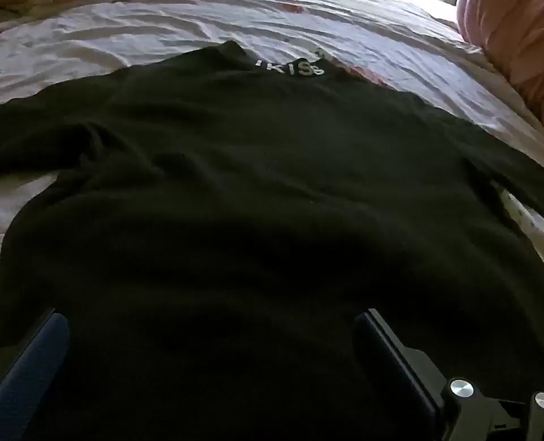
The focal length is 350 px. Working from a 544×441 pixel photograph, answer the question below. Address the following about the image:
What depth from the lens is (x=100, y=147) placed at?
236 millimetres

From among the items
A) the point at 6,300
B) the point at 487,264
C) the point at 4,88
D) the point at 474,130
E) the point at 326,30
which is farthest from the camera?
the point at 326,30

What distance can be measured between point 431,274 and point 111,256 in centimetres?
20.4

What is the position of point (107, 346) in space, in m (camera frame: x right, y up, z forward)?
(-0.076, -0.061, 0.145)

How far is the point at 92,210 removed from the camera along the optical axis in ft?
0.626

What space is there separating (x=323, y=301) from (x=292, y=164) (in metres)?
0.125

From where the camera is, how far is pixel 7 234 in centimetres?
15.6

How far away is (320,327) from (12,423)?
155 millimetres

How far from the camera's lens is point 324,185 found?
0.889 ft

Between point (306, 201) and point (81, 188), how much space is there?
15.5 cm

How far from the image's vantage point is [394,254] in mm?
222

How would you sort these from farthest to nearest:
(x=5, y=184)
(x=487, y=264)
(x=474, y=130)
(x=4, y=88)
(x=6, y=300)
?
1. (x=474, y=130)
2. (x=4, y=88)
3. (x=487, y=264)
4. (x=5, y=184)
5. (x=6, y=300)

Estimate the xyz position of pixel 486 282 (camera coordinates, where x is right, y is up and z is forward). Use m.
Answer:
(0.167, -0.046, 0.230)

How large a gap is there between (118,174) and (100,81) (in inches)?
6.79

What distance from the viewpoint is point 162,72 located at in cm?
34.5

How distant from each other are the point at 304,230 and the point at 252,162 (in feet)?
0.264

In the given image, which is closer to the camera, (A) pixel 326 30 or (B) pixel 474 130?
(B) pixel 474 130

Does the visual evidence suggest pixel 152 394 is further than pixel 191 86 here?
No

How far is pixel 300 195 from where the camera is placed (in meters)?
0.255

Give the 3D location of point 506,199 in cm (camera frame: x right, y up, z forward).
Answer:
(25.6, 2.2, 31.4)

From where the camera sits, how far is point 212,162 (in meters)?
0.263

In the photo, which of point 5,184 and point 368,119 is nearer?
point 5,184

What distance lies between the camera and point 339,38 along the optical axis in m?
0.545
